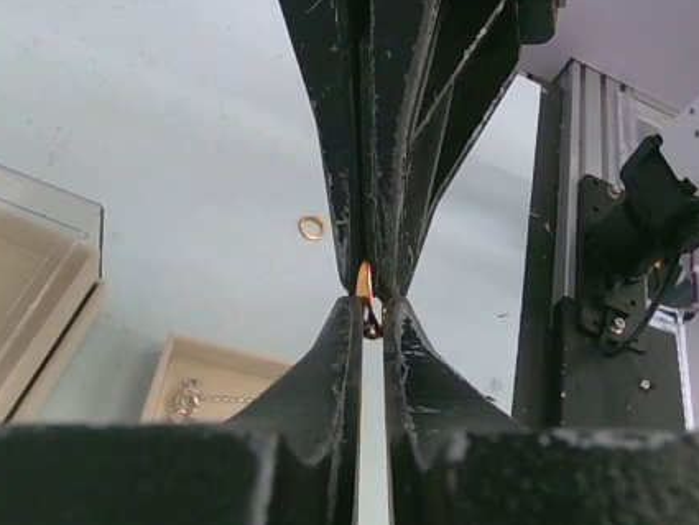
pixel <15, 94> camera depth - 0.505 meters
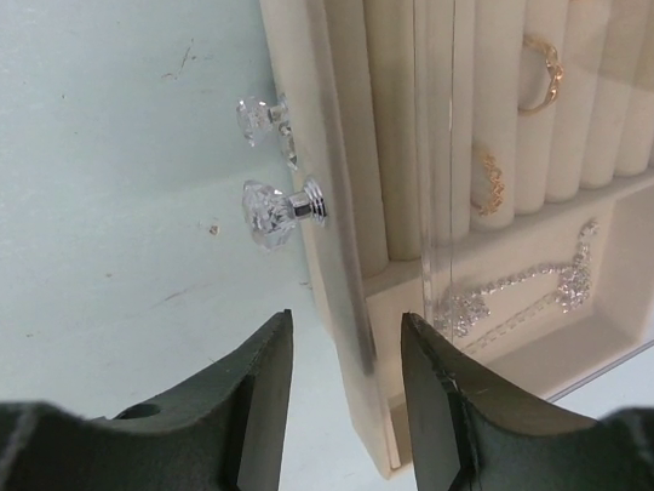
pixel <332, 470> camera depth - 0.328 meters
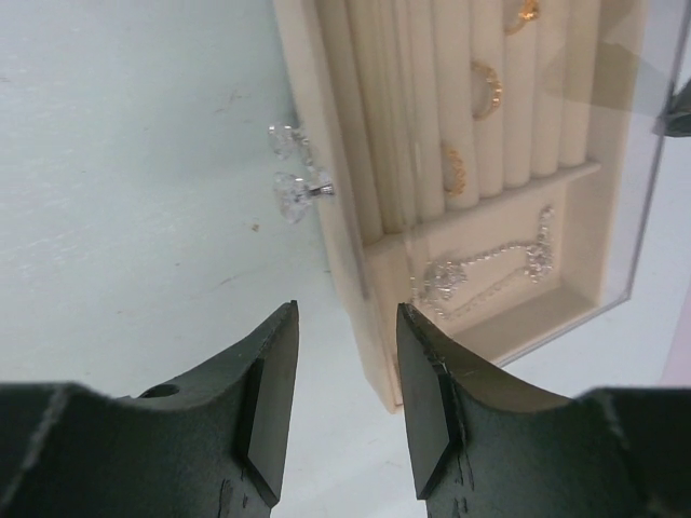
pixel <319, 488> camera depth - 0.364 meters
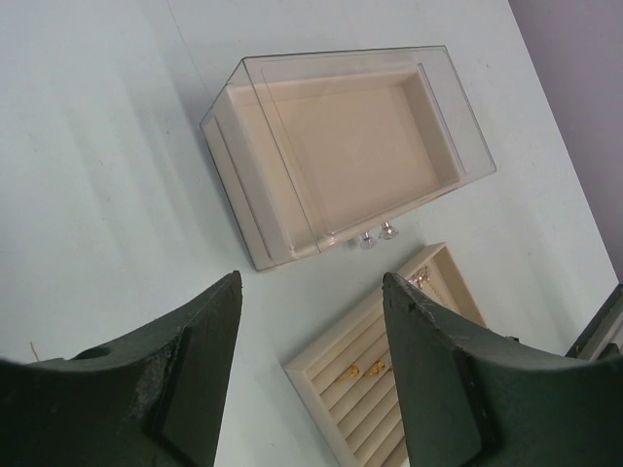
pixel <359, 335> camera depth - 0.355 meters
